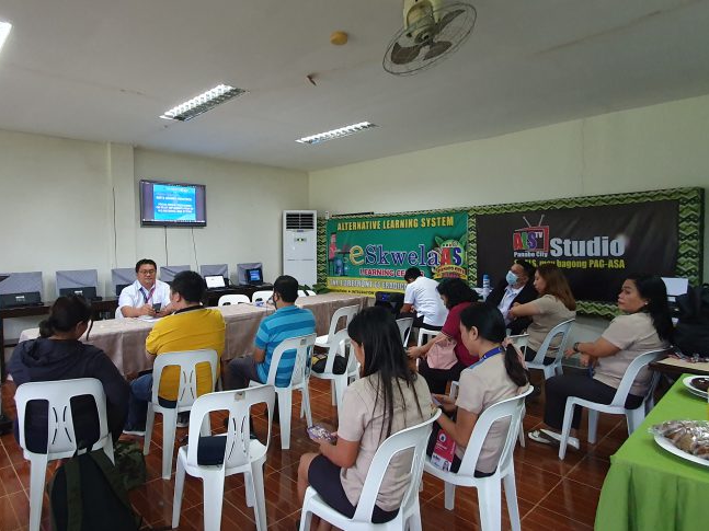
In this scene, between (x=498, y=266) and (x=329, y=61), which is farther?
(x=498, y=266)

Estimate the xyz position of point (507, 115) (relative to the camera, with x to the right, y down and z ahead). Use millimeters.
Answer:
(1633, -1647, 5205)

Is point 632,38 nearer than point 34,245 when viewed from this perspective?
Yes

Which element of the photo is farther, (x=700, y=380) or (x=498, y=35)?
(x=498, y=35)

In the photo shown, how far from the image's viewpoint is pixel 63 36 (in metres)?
2.75

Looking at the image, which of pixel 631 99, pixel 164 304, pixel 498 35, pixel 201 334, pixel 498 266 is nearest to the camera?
pixel 201 334

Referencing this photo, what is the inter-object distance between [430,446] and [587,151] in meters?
4.49

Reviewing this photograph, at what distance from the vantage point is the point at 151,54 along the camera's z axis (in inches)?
123

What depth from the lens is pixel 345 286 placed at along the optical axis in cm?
786

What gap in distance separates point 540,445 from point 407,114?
344 cm

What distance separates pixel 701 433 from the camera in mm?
1555

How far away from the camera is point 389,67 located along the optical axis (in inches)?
104

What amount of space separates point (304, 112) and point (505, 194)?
2.90 metres

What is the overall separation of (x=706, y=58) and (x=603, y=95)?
2.90 ft

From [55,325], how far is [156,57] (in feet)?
7.28

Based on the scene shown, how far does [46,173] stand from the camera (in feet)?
16.8

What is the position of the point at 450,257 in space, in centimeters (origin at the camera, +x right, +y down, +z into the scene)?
(130, -11, 657)

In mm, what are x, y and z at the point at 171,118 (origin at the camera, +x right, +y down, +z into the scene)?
(-2032, -1620, 4721)

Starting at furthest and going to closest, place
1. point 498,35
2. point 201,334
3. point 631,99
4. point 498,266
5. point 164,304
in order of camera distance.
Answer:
point 498,266, point 631,99, point 164,304, point 498,35, point 201,334

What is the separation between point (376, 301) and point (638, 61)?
424 cm

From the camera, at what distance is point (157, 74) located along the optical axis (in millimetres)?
3511

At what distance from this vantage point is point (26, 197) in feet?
16.3

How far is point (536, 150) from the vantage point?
5856mm
